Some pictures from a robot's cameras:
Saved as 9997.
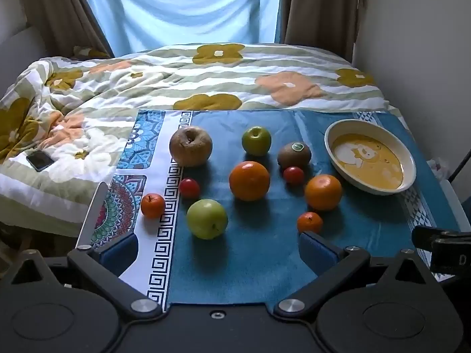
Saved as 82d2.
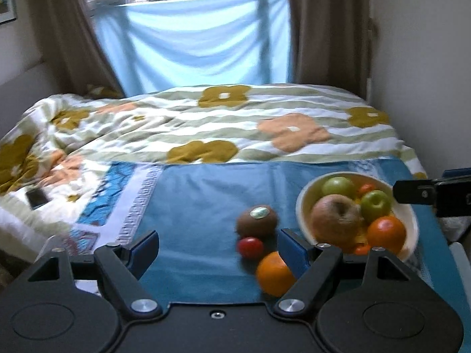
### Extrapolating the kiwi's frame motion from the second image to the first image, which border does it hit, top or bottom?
top

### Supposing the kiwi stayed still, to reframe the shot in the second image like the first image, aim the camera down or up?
down

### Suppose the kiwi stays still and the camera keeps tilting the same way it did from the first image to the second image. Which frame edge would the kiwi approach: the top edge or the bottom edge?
the bottom edge

